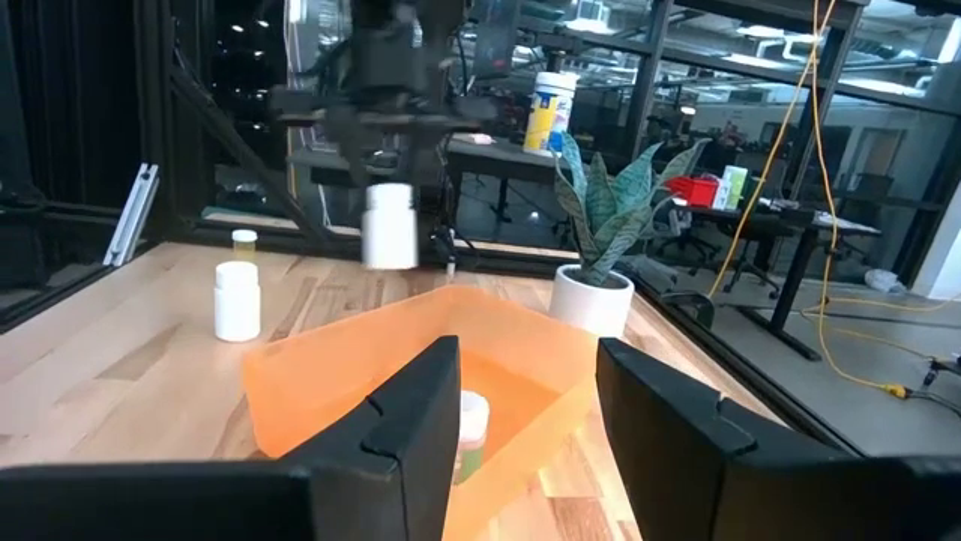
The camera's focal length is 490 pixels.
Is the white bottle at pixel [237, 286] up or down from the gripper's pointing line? You'd move down.
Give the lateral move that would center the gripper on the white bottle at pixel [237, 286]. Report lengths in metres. Maybe 0.242 m left.
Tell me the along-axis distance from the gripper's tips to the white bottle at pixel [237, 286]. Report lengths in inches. About 12.5 in along the axis.
